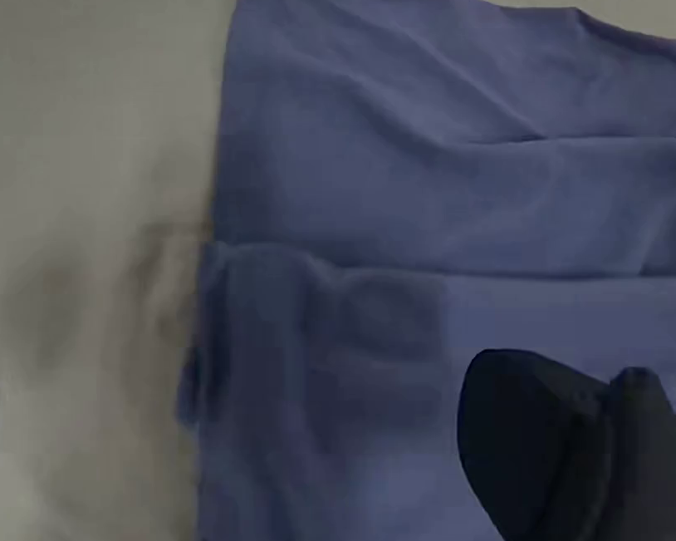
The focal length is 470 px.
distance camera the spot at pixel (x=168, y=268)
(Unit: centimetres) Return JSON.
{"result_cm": 16.0}
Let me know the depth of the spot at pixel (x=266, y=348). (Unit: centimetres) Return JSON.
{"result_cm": 15.8}
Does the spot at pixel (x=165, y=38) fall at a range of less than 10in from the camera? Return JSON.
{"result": true}
